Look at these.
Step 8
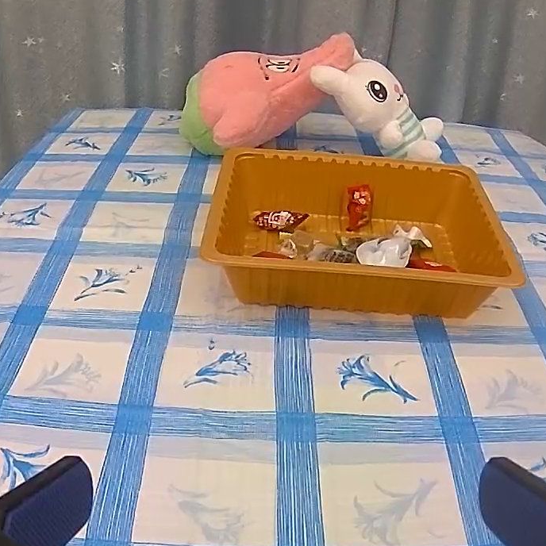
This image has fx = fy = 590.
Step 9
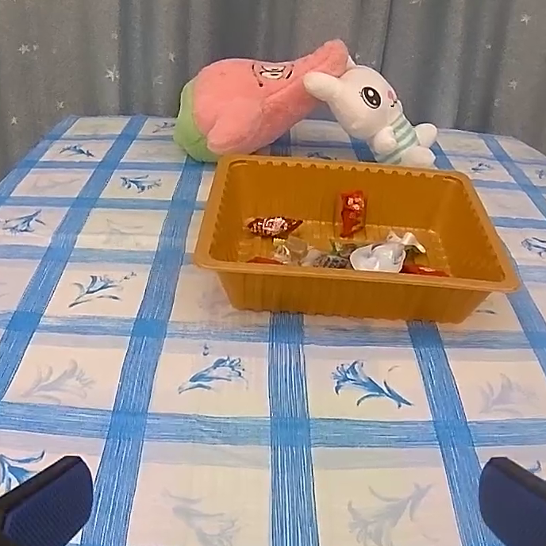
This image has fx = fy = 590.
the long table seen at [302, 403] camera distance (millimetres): 438
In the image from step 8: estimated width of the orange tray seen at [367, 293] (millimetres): 276
